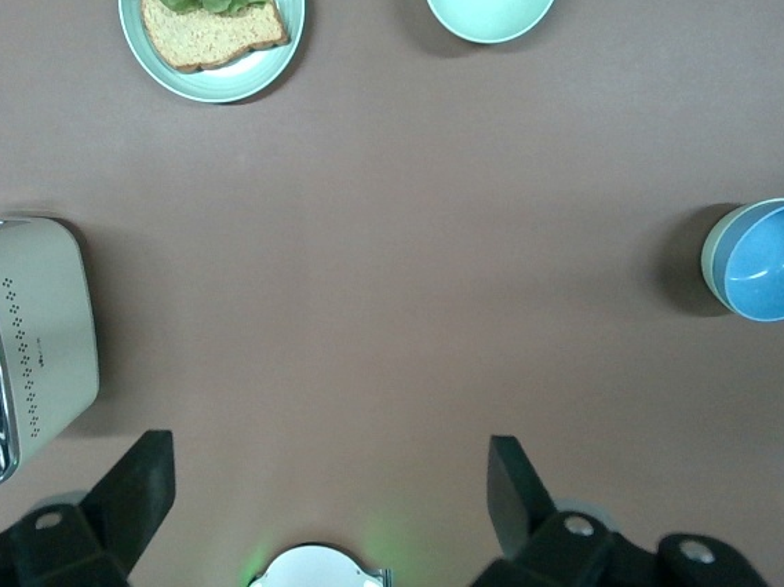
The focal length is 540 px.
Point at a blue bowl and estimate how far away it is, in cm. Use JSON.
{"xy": [751, 255], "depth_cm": 59.6}
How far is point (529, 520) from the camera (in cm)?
11.4
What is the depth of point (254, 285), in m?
0.648
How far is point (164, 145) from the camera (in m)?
0.615
